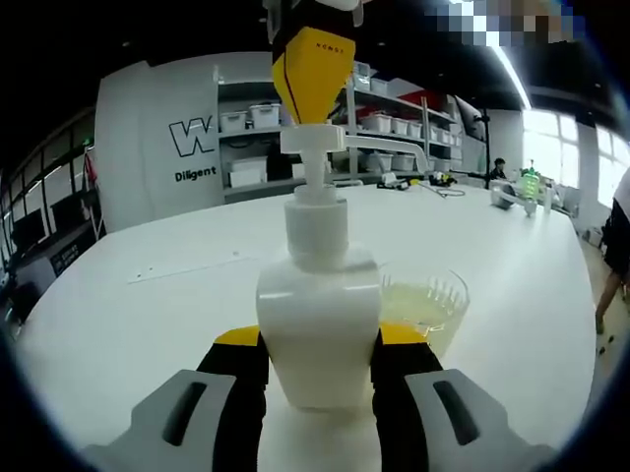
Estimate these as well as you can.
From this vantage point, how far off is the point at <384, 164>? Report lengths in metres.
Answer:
2.51 meters.
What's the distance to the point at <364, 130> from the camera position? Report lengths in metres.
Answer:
2.33 meters.
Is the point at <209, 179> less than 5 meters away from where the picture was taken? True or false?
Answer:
True.
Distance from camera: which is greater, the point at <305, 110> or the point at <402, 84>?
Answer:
The point at <402, 84>.
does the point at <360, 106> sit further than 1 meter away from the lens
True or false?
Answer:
True.
